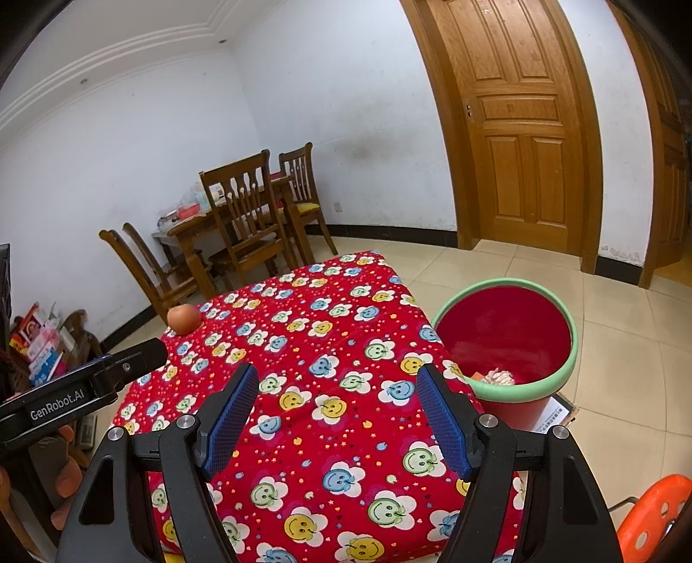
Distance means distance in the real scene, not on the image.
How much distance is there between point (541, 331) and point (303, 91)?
2391 mm

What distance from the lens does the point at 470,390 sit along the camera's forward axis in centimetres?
24.1

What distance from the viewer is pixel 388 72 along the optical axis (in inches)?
49.85

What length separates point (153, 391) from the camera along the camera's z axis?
363 millimetres

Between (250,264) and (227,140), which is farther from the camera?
(227,140)

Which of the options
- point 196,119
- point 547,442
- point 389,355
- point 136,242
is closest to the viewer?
point 547,442

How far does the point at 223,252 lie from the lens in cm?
155.5

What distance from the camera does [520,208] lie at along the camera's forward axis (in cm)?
140.0

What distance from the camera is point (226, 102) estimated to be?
215.9 centimetres

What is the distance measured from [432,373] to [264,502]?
0.207 meters

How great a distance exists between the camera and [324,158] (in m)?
2.095

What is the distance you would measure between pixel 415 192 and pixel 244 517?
1.913 meters

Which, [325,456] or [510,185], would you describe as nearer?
[325,456]

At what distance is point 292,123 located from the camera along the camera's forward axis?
2074mm

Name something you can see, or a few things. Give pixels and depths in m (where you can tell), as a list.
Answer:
- orange stool [649, 516]
- tablecloth [320, 342]: 0.376 m

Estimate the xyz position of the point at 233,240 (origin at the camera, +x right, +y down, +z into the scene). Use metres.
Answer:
(-0.600, -0.316, 1.396)

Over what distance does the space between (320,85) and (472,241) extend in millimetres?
1681

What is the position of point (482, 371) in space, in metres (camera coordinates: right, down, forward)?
(0.302, 0.159, 0.494)
